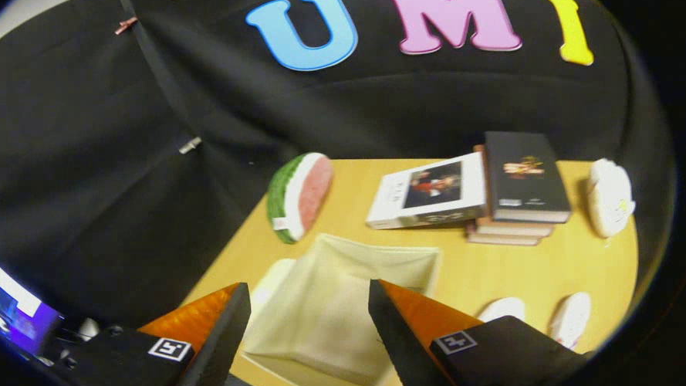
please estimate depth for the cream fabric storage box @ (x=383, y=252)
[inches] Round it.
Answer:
14 inches
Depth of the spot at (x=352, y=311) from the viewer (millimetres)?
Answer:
424 millimetres
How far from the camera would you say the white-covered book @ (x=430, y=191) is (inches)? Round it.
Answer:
20 inches
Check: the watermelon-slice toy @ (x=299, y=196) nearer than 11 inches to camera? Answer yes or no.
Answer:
no
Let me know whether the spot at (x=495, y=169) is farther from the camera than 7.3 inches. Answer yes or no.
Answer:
yes
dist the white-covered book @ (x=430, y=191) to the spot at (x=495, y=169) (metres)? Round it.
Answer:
0.16 metres
